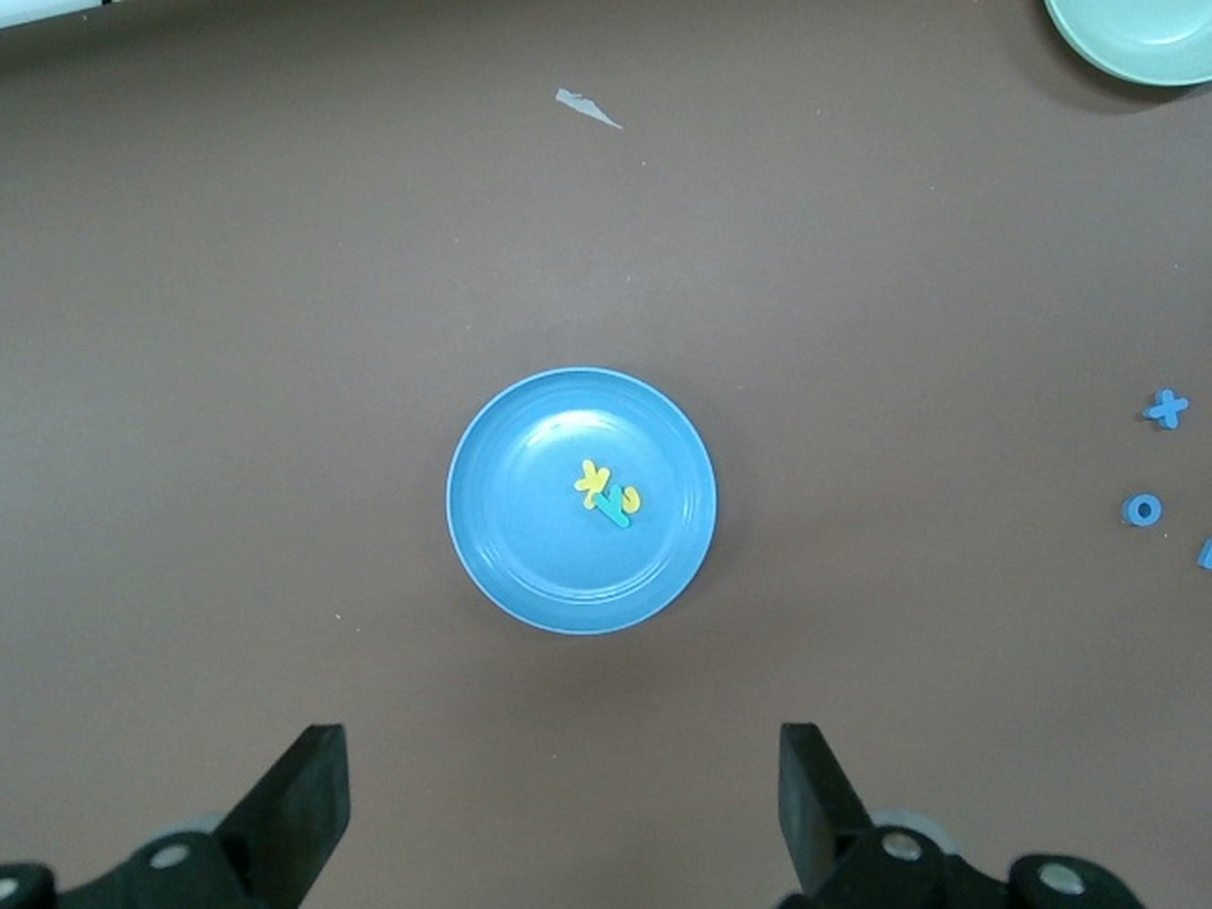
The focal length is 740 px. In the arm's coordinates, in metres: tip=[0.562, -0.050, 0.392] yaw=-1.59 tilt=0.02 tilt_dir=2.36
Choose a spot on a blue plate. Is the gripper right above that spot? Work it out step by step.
Blue plate: pixel (582, 481)
Spot straight below the gripper: (607, 490)
Gap right in the picture ≈ -0.019 m
Gap up in the picture ≈ 0.008 m
Picture right, in the arm's axes = (cos(yaw), sin(yaw)) = (cos(-1.59), sin(-1.59)) = (-0.019, -1.000)
Picture up, in the arm's axes = (-sin(yaw), cos(yaw)) = (1.000, -0.019)
Move = gap right × picture right + gap up × picture up = -0.019 × (-0.019, -1.000) + 0.008 × (1.000, -0.019) = (0.008, 0.019) m
Goal = tip + move = (0.562, -0.050) + (0.008, 0.019) = (0.570, -0.031) m
Distance to move = √(0.008² + 0.019²) = 0.021 m
Lined up (within 0.02 m)? 0.021 ≥ 0.02, so no
